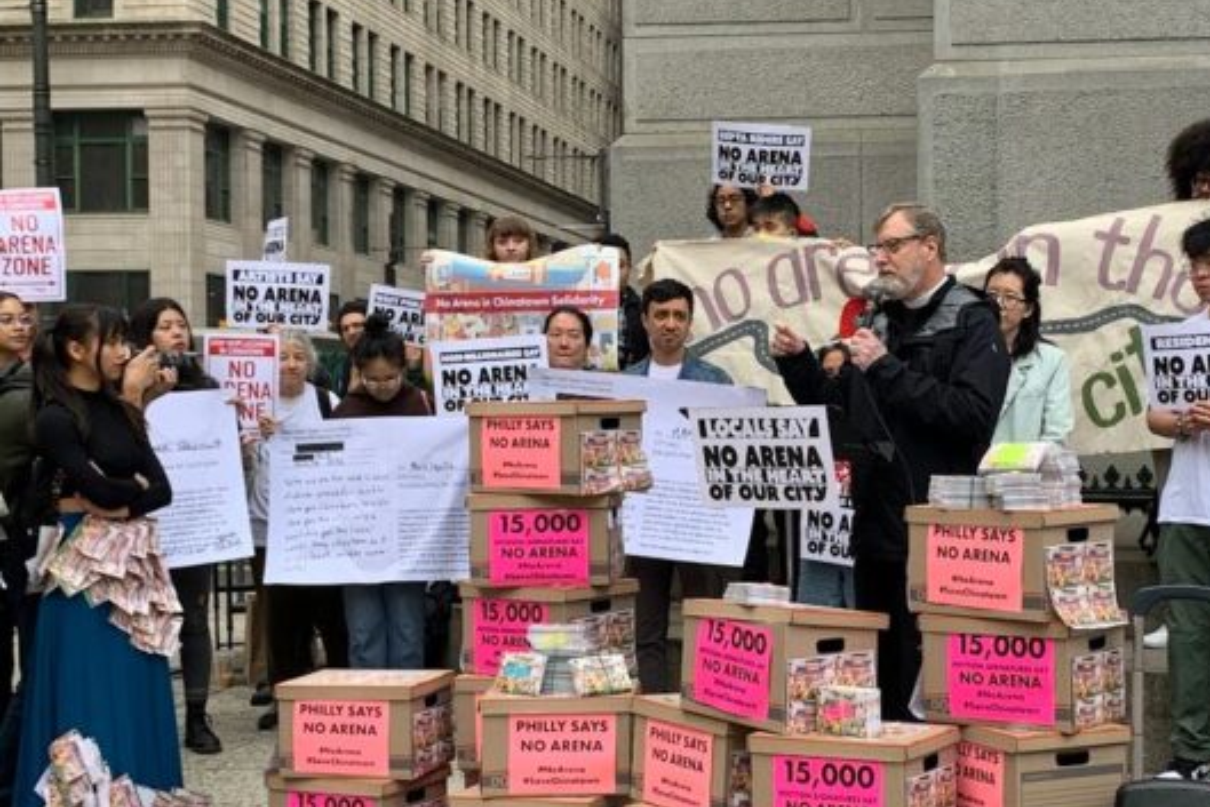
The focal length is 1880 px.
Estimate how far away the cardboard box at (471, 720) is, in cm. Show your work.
Endpoints: (477, 674), (461, 771)
Physical size ≈ 33.8 cm
Size in the image = √((477 − 461)² + (771 − 674)²) = 98 px
Distance = focal length × physical size / size in the image = 1880 × 33.8 / 98 = 648.4 cm
